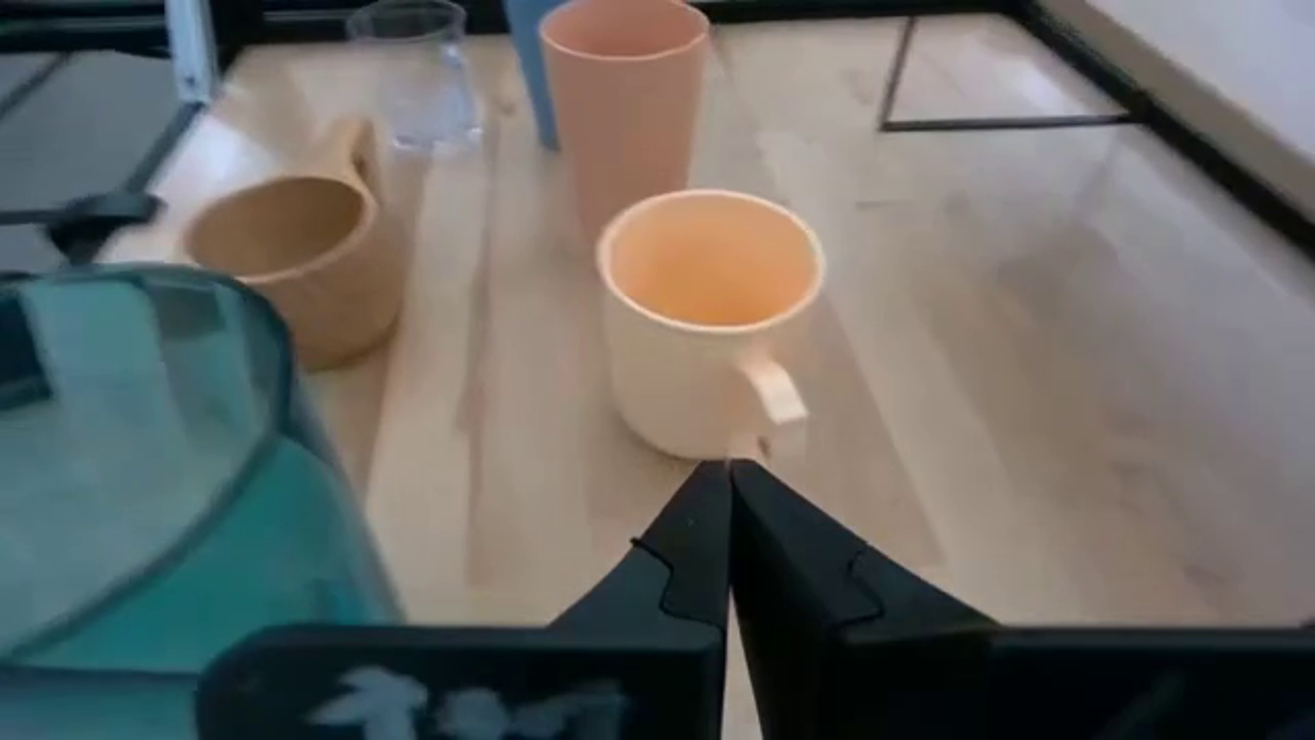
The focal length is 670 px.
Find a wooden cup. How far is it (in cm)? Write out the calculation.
Location: (294, 233)
Edges: (272, 179), (378, 340)
Size in pixels = sqrt((378 - 272)^2 + (340 - 179)^2) = 193 px
True size ≈ 9.9 cm
Depth = focal length * true size / size in pixels = 670 * 9.9 / 193 = 34.4 cm
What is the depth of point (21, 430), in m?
0.130
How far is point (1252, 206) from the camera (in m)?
0.434
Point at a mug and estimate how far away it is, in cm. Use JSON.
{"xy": [709, 255], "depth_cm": 29.2}
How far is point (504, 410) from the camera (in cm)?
31.5
